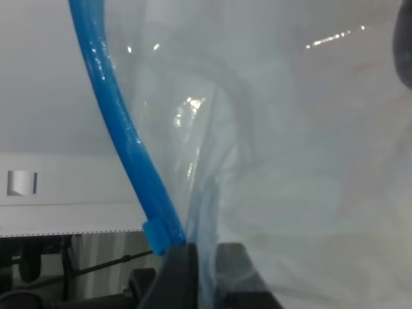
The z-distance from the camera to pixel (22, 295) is 58.7 centimeters.
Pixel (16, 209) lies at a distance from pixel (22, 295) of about 93.0 centimeters.
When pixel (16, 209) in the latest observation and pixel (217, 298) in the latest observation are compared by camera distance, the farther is pixel (16, 209) in the latest observation.
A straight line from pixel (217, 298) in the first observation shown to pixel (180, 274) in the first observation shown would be 0.8 centimeters long.
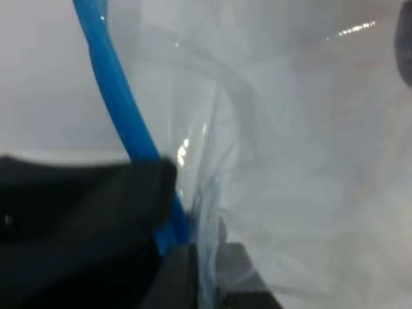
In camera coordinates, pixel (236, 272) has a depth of 10.2 centimeters.
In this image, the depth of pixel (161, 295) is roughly 9.1 centimeters.
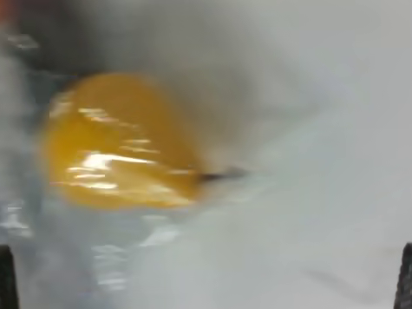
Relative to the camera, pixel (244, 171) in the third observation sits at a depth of 27.7 centimeters.
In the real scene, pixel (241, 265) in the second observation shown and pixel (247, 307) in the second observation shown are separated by 1.7 centimeters, point to point.
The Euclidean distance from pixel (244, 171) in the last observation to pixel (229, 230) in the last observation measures 3.7 centimeters.
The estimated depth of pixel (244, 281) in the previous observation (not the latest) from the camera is 9.9 centimeters.
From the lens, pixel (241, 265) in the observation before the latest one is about 10.7 centimeters away.
